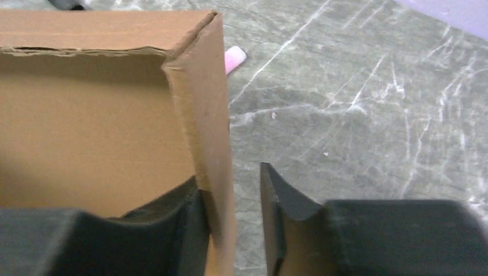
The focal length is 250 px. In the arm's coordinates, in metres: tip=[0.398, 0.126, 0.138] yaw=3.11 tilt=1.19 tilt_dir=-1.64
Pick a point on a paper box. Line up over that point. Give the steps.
Paper box: at (114, 112)
Spot straight below the gripper: (234, 191)
Gap right in the image ≈ -0.080 m
Gap up in the image ≈ 0.035 m
Image right, in the arm's axes = (cos(yaw), sin(yaw)) = (cos(3.11), sin(3.11)) = (-1.000, 0.032)
Image up, in the arm's axes = (-sin(yaw), cos(yaw)) = (-0.032, -1.000)
Move = gap right × image right + gap up × image up = -0.080 × (-1.000, 0.032) + 0.035 × (-0.032, -1.000) = (0.079, -0.038) m
Target = tip + move = (0.398, 0.126) + (0.079, -0.038) = (0.477, 0.088) m
Distance to move = √(0.079² + (-0.038)²) = 0.088 m
Lined up to begin with (within 0.02 m)? 0.088 ≥ 0.02, so no
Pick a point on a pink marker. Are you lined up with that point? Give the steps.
Pink marker: at (236, 57)
Spot straight below the gripper: (234, 191)
Gap right in the image ≈ -0.001 m
Gap up in the image ≈ 0.169 m
Image right, in the arm's axes = (cos(yaw), sin(yaw)) = (cos(3.11), sin(3.11)) = (-1.000, 0.032)
Image up, in the arm's axes = (-sin(yaw), cos(yaw)) = (-0.032, -1.000)
Move = gap right × image right + gap up × image up = -0.001 × (-1.000, 0.032) + 0.169 × (-0.032, -1.000) = (-0.004, -0.169) m
Target = tip + move = (0.398, 0.126) + (-0.004, -0.169) = (0.394, -0.043) m
Distance to move = √((-0.004)² + (-0.169)²) = 0.169 m
Lined up (within 0.02 m)? 0.169 ≥ 0.02, so no
